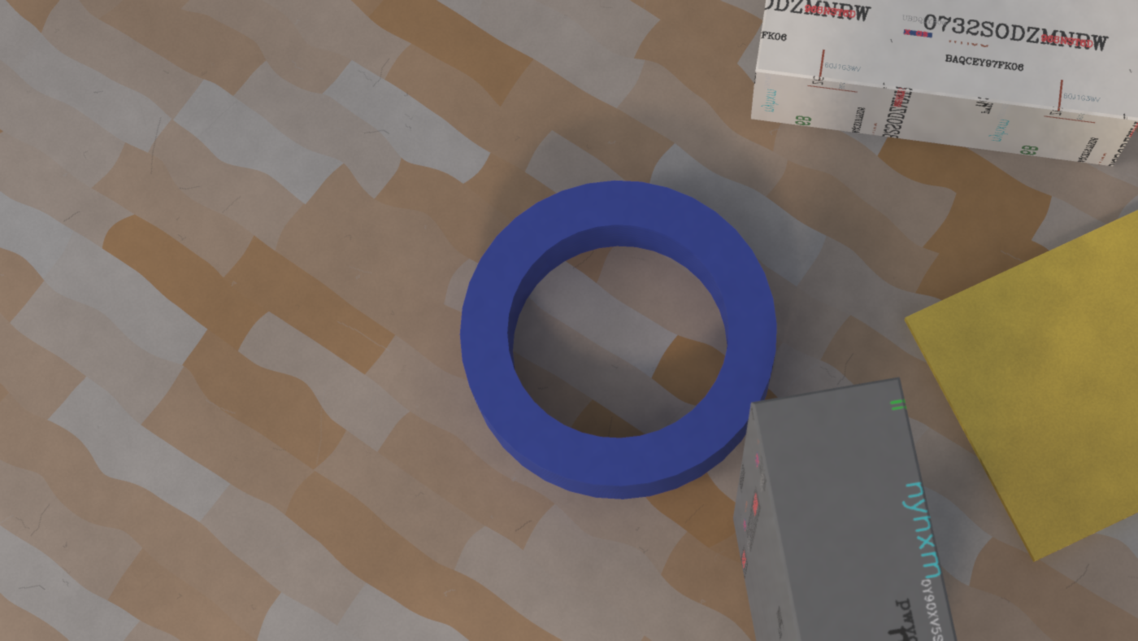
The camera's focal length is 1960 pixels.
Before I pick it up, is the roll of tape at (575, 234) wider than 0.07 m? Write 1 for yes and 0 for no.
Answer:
1
